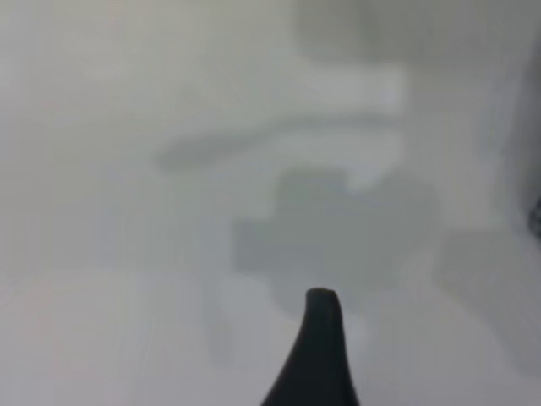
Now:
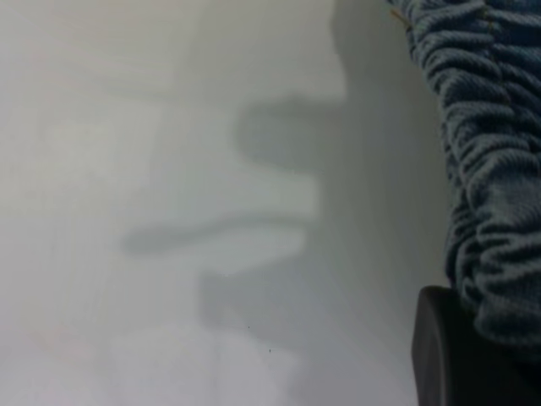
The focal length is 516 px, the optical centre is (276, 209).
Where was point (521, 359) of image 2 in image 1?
on the gripper
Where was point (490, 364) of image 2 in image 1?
on the gripper
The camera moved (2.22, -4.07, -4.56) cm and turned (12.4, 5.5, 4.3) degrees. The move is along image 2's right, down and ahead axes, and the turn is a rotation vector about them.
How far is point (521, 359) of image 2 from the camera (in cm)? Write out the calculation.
Same point in image 1: it moves with the camera, so can't triangulate
Depth: about 9.7 cm
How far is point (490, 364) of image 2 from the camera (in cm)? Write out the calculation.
Same point in image 1: it moves with the camera, so can't triangulate
Depth: about 9.4 cm
